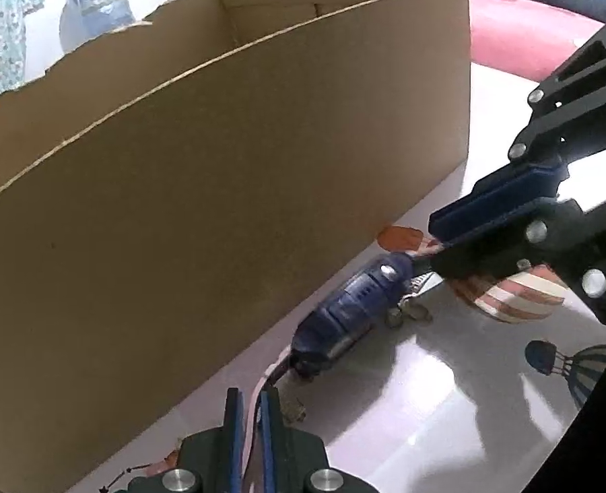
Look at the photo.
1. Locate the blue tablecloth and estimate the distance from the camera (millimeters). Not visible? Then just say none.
none
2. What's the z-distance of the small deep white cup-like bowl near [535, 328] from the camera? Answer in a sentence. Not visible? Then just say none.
none
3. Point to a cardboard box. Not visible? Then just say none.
[141, 221]
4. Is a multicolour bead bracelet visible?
No.
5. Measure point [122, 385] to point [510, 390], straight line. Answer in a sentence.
It comes to 136 millimetres.
